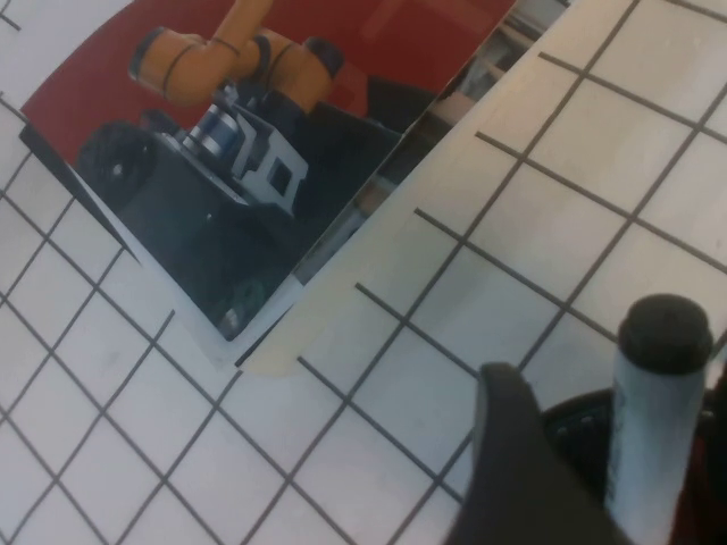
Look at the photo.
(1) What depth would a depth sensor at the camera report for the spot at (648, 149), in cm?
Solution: 25.6 centimetres.
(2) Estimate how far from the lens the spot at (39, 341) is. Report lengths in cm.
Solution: 35.3 centimetres.
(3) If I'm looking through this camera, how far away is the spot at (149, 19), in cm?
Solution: 32.2 centimetres.
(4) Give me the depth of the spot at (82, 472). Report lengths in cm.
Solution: 32.3 centimetres.
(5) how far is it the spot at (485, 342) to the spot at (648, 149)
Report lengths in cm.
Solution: 9.3 centimetres.
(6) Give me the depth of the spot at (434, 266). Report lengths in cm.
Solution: 27.8 centimetres.
